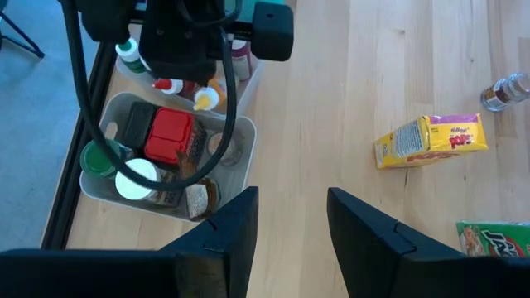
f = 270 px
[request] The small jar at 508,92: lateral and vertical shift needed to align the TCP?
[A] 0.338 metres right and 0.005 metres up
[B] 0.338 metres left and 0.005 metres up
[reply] A
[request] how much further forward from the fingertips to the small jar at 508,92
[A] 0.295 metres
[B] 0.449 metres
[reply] A
